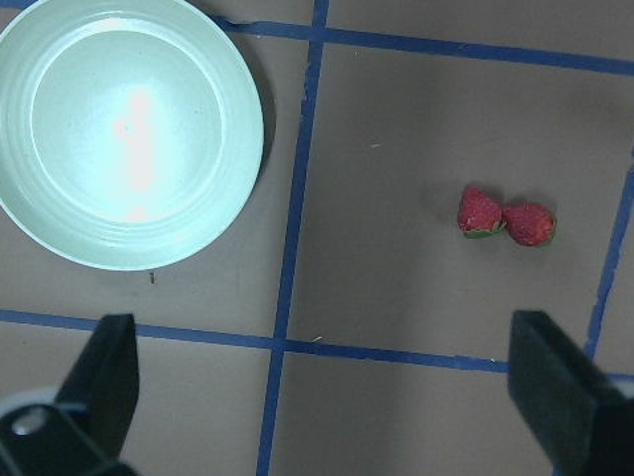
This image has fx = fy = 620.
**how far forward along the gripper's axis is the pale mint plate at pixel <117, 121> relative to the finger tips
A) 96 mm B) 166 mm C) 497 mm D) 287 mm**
D)

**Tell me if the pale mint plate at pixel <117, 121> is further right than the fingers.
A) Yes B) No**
B)

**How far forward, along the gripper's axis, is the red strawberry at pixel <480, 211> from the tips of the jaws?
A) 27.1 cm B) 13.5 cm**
A)

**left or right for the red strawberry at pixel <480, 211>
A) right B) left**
A)

